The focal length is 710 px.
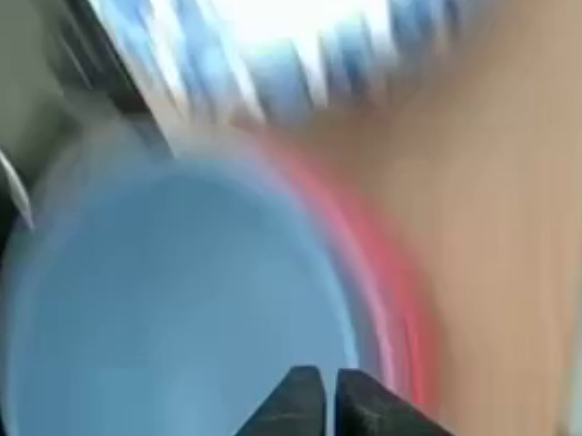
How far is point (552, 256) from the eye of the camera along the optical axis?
0.829 feet

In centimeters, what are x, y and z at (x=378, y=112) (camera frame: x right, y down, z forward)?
(3.4, -4.2, 28.7)

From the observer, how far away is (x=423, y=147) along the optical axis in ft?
0.911

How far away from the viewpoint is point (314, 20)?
0.278 metres

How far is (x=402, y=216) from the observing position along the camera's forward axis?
282mm

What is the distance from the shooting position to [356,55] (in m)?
0.234

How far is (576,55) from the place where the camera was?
253 mm

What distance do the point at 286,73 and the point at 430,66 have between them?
66 millimetres

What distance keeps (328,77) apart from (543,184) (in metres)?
0.087

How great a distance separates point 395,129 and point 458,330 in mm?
82

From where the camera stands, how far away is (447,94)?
0.900 ft

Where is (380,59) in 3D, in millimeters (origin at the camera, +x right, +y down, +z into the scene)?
(28, -51, 234)

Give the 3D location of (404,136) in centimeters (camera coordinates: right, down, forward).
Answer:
(4.4, -3.1, 28.2)

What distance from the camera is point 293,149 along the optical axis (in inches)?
12.09

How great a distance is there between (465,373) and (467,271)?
39 millimetres

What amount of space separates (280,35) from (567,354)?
0.531ft

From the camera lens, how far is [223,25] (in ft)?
0.955
